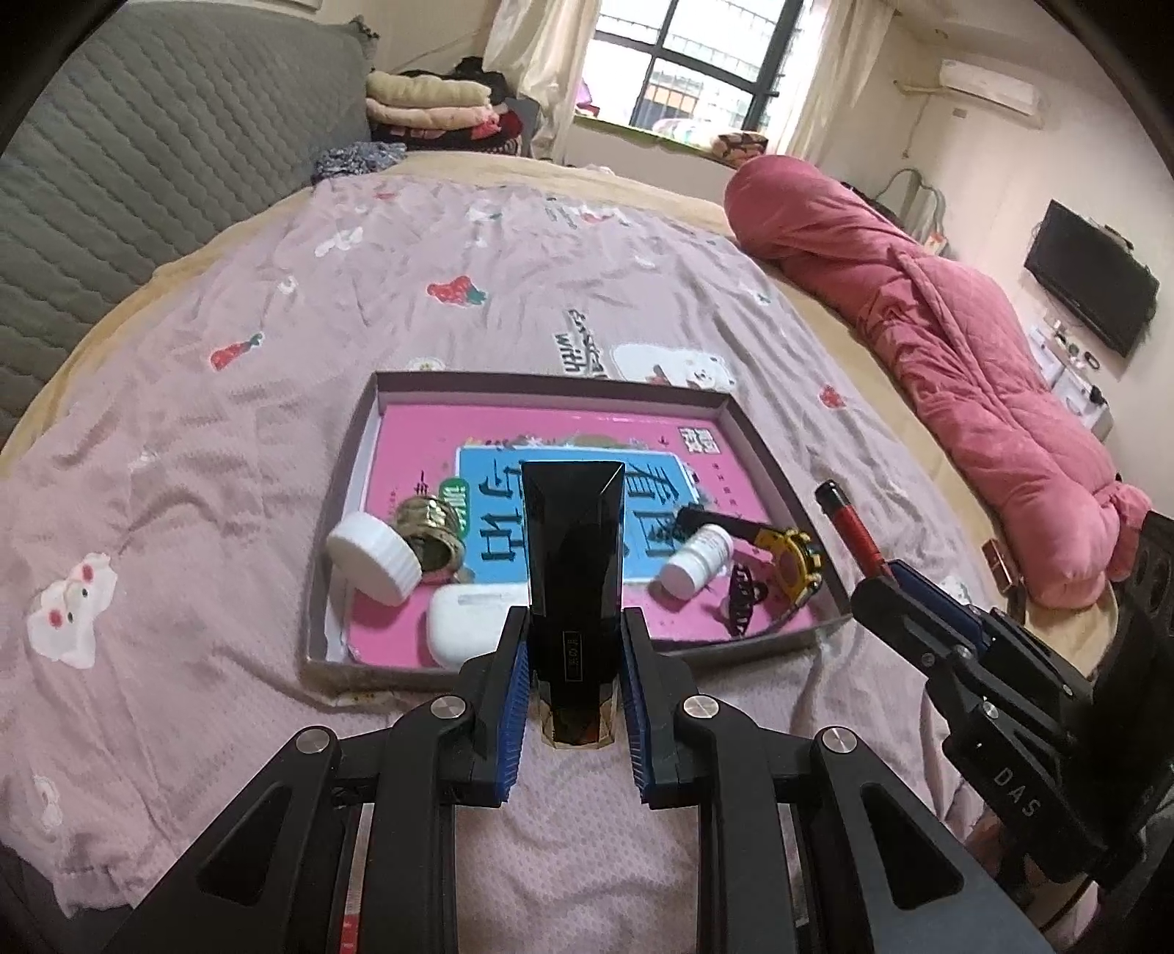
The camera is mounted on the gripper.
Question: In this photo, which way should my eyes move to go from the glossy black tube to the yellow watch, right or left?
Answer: right

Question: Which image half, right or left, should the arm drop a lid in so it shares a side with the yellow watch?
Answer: right

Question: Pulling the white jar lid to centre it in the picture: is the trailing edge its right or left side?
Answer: left

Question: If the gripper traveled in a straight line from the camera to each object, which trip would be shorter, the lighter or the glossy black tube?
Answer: the glossy black tube

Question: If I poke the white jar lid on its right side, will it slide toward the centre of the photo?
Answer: no

